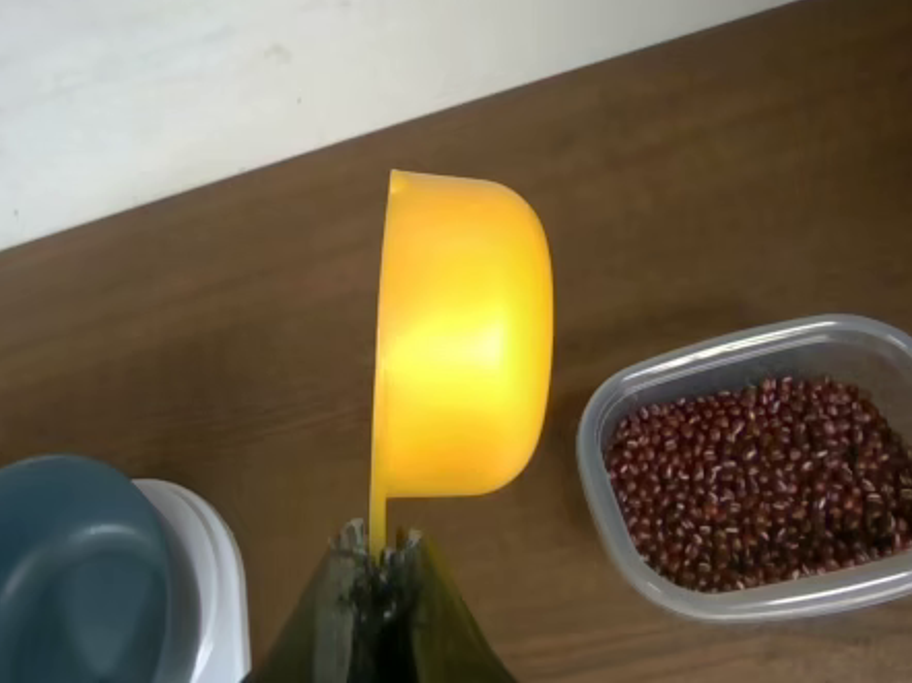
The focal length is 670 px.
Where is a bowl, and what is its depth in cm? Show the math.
Location: (853, 349)
Endpoints: (757, 329), (832, 612)
Size in pixels = √((832 - 757)² + (612 - 329)²) = 293 px
True size ≈ 12.2 cm
Depth = focal length × true size / size in pixels = 670 × 12.2 / 293 = 27.9 cm
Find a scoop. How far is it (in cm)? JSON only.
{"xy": [463, 372], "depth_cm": 10.2}
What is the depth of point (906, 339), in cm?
29.5
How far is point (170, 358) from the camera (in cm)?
49.2
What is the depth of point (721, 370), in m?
0.325
